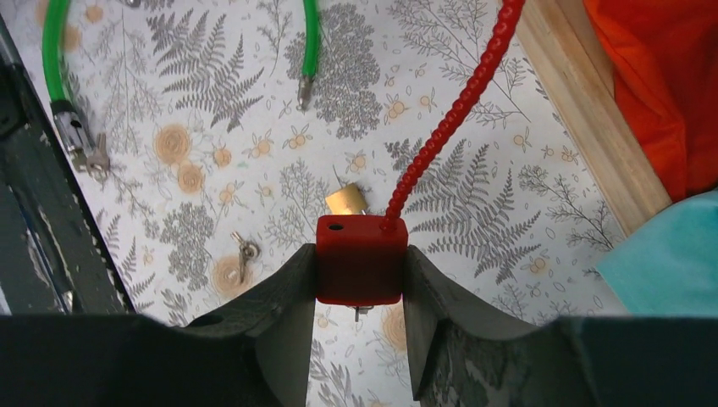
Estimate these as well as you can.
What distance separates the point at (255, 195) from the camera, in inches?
13.8 inches
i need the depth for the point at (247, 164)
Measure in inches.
13.9 inches
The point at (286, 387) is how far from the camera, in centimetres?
8.3 centimetres
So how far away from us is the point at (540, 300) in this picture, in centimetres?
30.5 centimetres
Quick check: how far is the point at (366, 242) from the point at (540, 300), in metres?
0.239 metres
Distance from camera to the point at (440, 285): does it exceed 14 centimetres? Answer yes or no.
no
